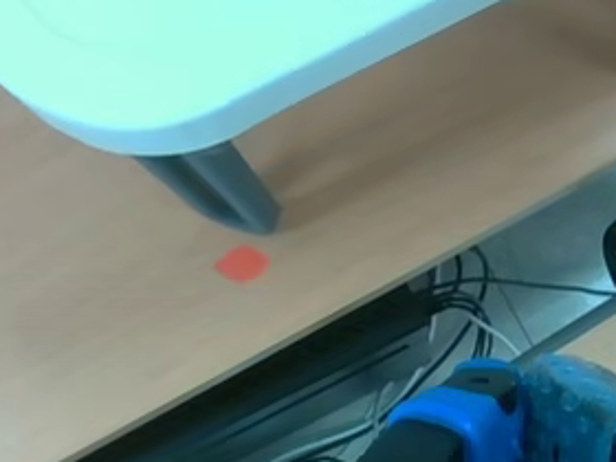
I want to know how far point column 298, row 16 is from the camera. 10.7 inches
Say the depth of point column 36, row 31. 10.8 inches
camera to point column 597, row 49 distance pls 19.2 inches
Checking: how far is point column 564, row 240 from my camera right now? 46.0 inches
